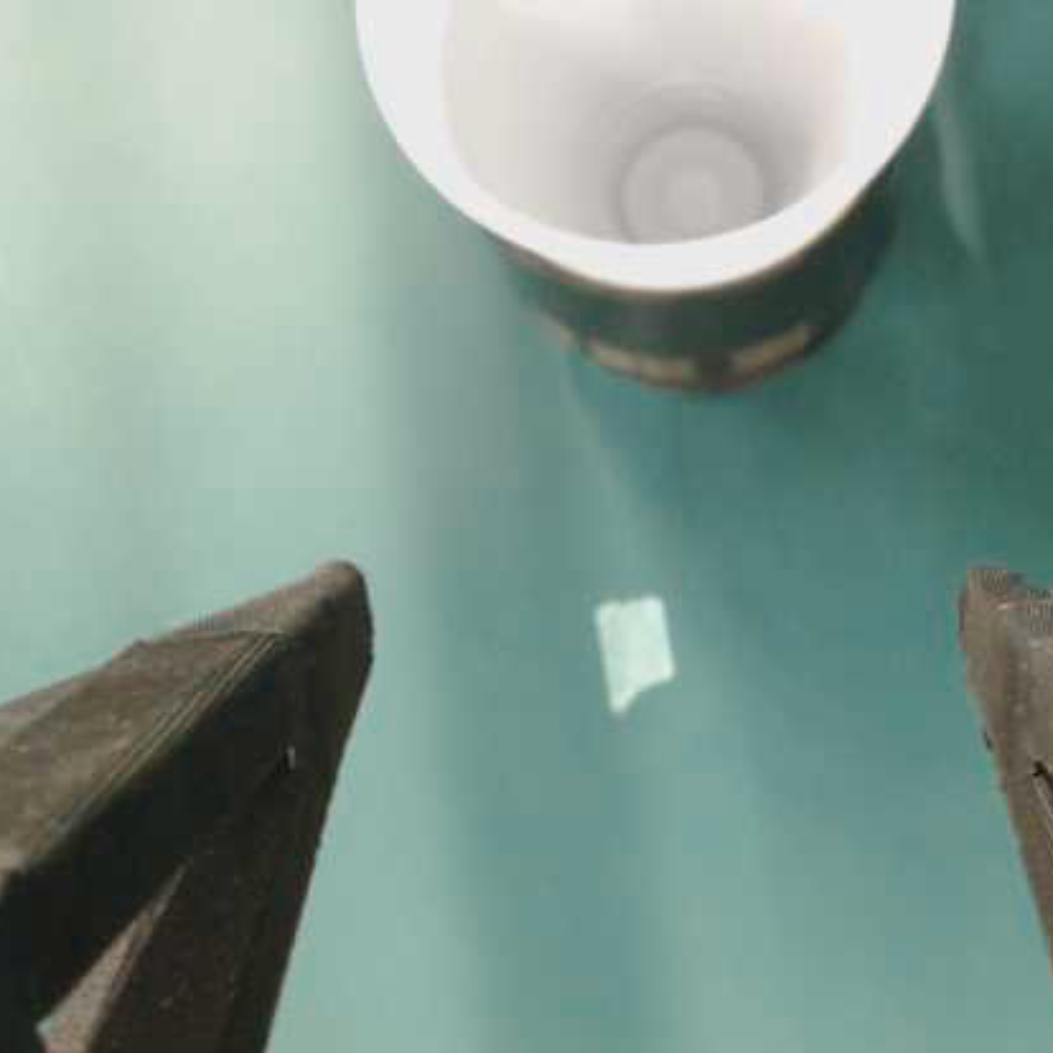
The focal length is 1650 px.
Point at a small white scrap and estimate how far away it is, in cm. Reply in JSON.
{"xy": [634, 642], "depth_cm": 29.7}
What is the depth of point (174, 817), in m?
0.103
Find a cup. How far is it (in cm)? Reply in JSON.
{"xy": [675, 164], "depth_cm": 29.5}
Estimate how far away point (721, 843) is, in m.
0.292
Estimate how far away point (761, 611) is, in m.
0.297
